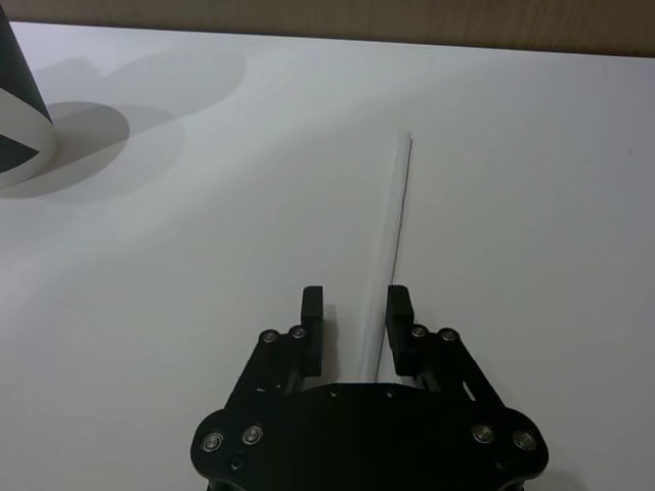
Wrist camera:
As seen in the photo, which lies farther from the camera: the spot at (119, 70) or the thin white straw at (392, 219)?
the spot at (119, 70)
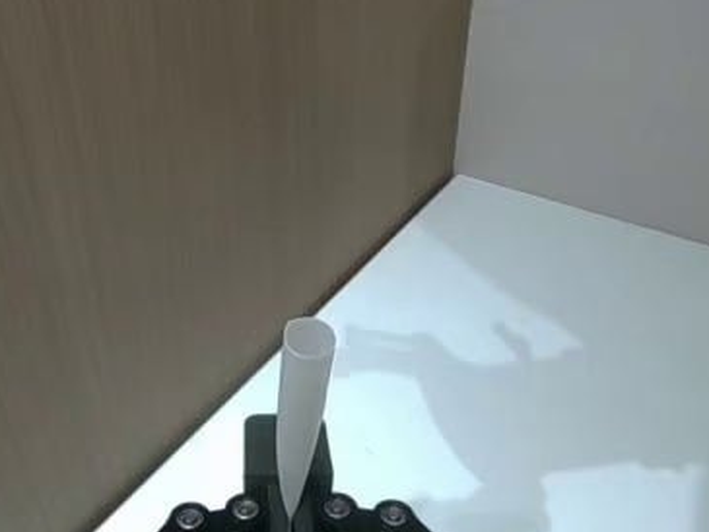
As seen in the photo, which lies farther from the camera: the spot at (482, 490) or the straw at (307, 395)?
the spot at (482, 490)
